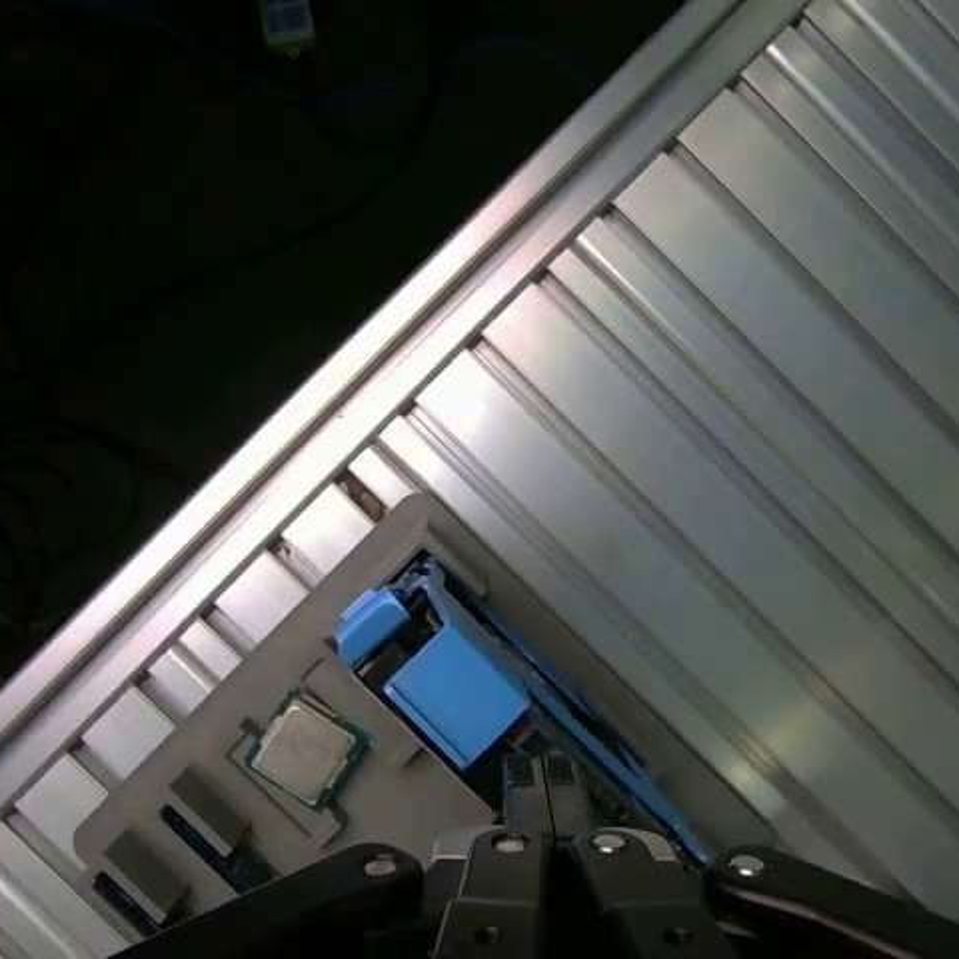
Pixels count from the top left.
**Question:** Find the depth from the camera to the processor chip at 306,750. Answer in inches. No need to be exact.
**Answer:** 12 in

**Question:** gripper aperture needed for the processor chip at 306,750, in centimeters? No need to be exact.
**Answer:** 4 cm

